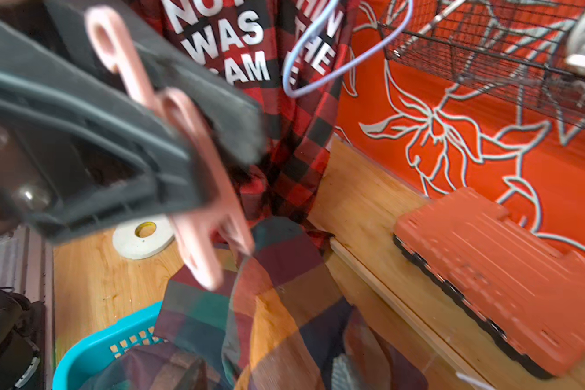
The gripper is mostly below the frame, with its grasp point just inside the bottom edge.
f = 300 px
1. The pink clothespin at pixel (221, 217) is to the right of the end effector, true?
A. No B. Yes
A. No
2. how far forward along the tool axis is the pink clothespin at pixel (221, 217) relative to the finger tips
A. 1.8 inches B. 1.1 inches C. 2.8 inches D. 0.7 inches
D. 0.7 inches
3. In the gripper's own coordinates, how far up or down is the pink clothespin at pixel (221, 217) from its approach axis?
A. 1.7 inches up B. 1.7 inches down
A. 1.7 inches up
